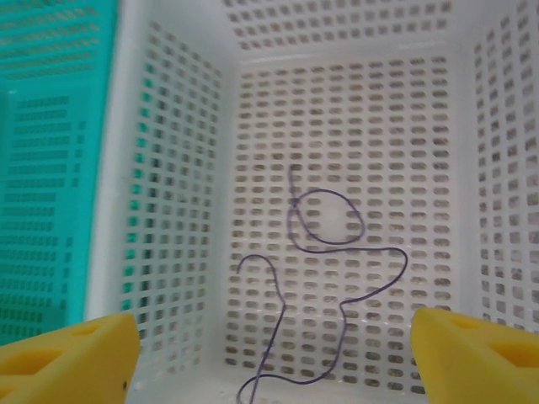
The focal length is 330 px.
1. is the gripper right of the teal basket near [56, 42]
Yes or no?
yes
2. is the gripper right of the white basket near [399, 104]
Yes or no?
no
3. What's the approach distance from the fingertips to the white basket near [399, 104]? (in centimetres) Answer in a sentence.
Along where the gripper points, the separation between its tips and the white basket near [399, 104] is 19.8 cm.
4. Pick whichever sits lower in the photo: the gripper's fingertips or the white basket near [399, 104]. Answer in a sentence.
In the photo, the gripper's fingertips appear lower than the white basket near [399, 104].
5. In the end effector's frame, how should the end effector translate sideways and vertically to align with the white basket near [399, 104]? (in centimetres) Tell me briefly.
Shift 10.2 cm right and 3.1 cm up.
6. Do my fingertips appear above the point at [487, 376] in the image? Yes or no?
Yes.
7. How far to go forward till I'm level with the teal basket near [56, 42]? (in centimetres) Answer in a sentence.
Counting only the direction the gripper points, the teal basket near [56, 42] is ahead of the jaw tips by 26.7 cm.
